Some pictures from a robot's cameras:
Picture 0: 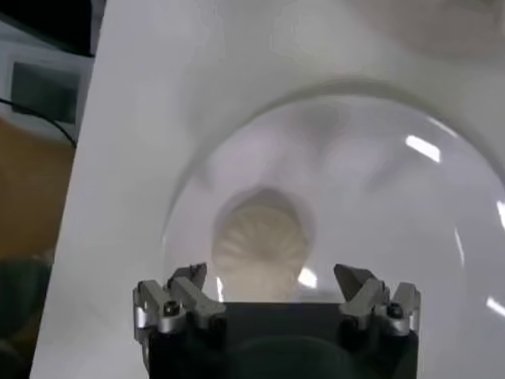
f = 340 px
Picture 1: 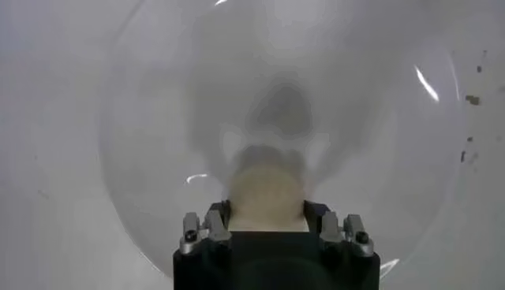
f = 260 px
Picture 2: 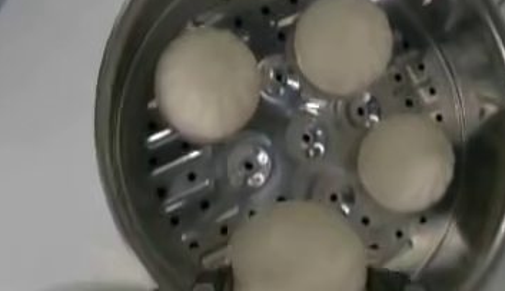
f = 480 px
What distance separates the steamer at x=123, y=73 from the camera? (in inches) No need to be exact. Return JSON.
{"answer_in": 12}
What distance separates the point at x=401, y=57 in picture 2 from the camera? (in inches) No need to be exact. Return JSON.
{"answer_in": 16}
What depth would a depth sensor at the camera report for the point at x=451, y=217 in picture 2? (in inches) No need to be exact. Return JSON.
{"answer_in": 15}
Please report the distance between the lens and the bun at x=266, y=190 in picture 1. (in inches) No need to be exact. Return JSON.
{"answer_in": 10}
